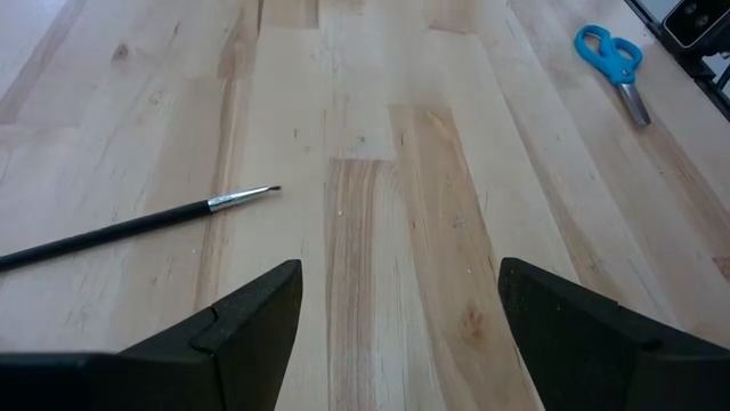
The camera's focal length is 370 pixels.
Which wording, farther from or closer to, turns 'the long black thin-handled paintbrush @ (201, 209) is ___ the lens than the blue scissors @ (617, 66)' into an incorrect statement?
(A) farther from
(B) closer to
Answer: A
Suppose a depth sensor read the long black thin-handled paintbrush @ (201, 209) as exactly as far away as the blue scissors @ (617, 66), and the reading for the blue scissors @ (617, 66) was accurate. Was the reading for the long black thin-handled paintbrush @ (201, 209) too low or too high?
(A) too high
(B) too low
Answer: A
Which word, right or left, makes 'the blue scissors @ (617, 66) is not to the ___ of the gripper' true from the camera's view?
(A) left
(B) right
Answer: A
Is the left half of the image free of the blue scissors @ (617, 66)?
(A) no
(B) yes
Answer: B
